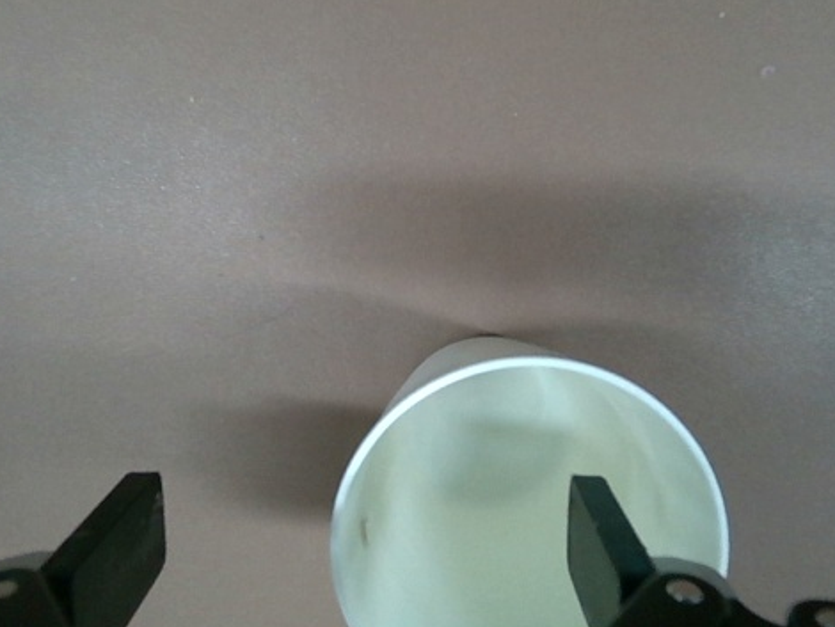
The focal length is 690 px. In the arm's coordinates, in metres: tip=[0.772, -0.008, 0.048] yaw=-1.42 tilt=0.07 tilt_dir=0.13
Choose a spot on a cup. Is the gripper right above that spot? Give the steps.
Cup: pixel (452, 498)
Where the gripper would land: (365, 513)
Gap right in the image ≈ 0.023 m
Gap up in the image ≈ -0.015 m (as if seen from straight overhead; perspective puts the point's pixel above the landing spot)
Image right, in the arm's axes = (cos(yaw), sin(yaw)) = (cos(-1.42), sin(-1.42)) = (0.150, -0.989)
Image up, in the arm's axes = (-sin(yaw), cos(yaw)) = (0.989, 0.150)
Move = gap right · image right + gap up · image up = 0.023 · (0.150, -0.989) + (-0.015) · (0.989, 0.150) = (-0.011, -0.025) m
Goal = tip + move = (0.772, -0.008) + (-0.011, -0.025) = (0.761, -0.033) m
Distance to move = √((-0.011)² + (-0.025)²) = 0.027 m
Lined up (within 0.02 m)? 0.027 ≥ 0.02, so no
